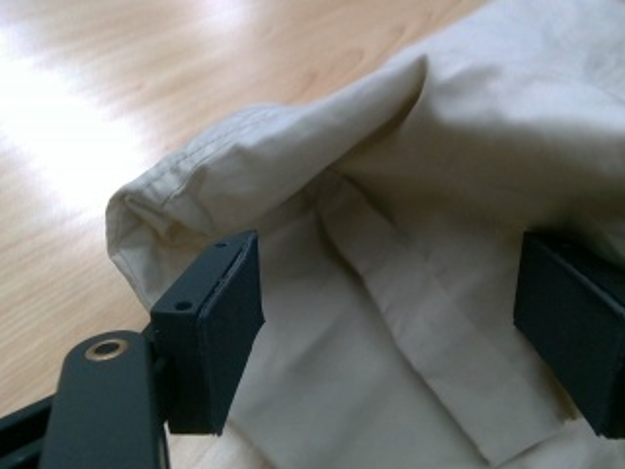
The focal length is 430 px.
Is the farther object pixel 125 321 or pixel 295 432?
pixel 125 321

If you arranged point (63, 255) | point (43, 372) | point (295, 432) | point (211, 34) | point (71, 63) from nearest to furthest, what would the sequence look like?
point (295, 432) < point (43, 372) < point (63, 255) < point (71, 63) < point (211, 34)

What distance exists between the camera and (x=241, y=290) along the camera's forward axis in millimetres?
87

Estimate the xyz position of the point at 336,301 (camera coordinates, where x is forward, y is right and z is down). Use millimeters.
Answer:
(129, 8, 21)

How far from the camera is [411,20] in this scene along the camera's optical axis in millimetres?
297

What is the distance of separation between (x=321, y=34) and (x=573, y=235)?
0.245 meters

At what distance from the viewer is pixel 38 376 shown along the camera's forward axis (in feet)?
0.430

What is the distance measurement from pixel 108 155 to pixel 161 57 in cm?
9.3

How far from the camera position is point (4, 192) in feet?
0.606

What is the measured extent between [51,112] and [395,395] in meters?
0.219

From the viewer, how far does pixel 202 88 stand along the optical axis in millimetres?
237

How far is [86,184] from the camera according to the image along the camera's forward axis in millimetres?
187

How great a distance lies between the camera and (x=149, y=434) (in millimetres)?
51

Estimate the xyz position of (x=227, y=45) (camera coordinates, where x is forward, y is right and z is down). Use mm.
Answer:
(271, -53, -118)

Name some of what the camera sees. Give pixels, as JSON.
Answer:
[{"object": "garment", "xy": [522, 126]}]

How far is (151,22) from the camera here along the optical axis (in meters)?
0.295

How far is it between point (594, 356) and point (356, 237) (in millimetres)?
84

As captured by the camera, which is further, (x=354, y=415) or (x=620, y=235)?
(x=354, y=415)
